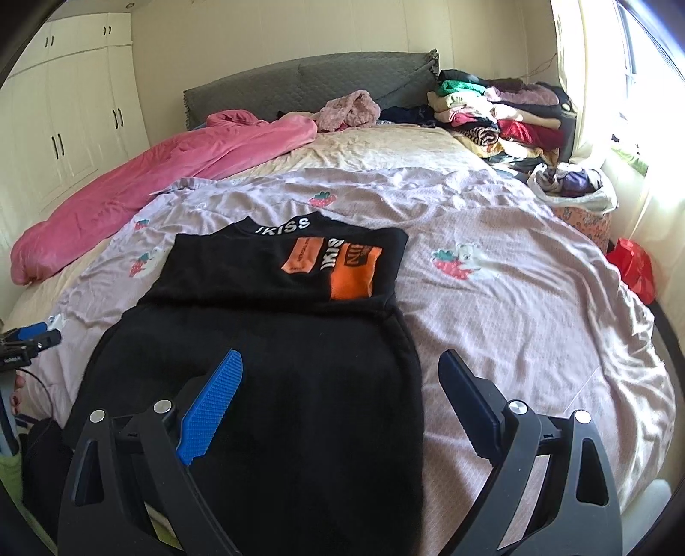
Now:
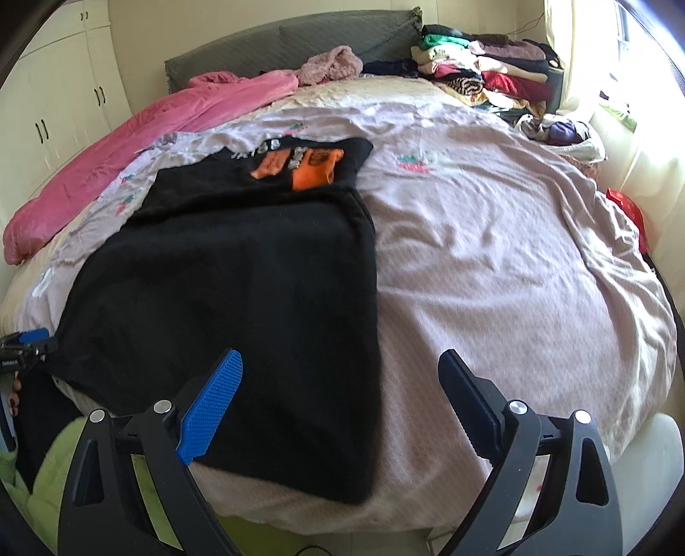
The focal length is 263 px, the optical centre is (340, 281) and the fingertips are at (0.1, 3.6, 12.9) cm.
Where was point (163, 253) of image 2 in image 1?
[194, 362]
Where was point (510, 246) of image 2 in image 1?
[540, 369]
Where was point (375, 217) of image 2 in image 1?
[419, 347]
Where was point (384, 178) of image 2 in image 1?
[423, 287]
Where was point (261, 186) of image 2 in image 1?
[296, 290]
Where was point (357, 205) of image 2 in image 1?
[403, 336]
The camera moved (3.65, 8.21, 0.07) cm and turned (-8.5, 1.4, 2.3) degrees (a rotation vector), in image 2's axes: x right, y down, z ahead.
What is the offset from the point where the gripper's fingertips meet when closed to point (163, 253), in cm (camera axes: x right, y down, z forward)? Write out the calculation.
In image 1: (194, 362)
Lens distortion: too large to triangulate
Estimated depth ~ 23.0 cm
Right of the camera ~ -18.6 cm
Down from the camera ~ -2.9 cm
From the fingertips = (right, down, depth) - fingertips = (-18.6, -2.9, 23.0) - (0.1, 3.6, 12.9) = (-18.7, -6.5, 10.1) cm
Between the fingers? no
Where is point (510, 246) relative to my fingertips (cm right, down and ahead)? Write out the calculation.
In image 1: (540, 369)
Lens distortion: too large to triangulate
Estimated depth ~ 20.4 cm
Right of the camera ~ 15.6 cm
Down from the camera ~ -3.2 cm
From the fingertips = (right, down, depth) - fingertips = (15.6, -3.2, 20.4) - (0.1, 3.6, 12.9) = (15.5, -6.8, 7.5) cm
Between the fingers? no
